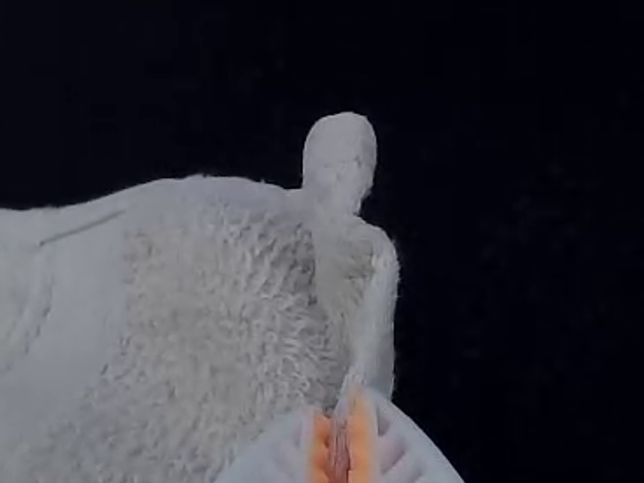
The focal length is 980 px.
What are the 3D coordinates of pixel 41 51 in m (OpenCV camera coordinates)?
(-0.098, -0.067, 0.321)

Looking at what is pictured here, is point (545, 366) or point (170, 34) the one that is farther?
point (170, 34)

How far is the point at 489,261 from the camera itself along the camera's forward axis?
0.224 meters

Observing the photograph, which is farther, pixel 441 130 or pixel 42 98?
pixel 42 98

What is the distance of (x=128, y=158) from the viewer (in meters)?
0.278

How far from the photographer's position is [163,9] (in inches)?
12.24

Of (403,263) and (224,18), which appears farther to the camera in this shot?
(224,18)

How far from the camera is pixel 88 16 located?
0.322 meters

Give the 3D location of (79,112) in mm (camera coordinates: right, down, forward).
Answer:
(-77, -41, 296)

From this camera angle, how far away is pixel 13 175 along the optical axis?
0.955 feet

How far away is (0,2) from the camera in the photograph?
34.8 cm

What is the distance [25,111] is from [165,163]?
68 millimetres

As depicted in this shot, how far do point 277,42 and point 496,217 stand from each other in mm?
94

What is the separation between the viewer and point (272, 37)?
286 mm

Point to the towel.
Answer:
(191, 333)

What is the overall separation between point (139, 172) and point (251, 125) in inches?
1.38

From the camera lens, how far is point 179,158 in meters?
0.272
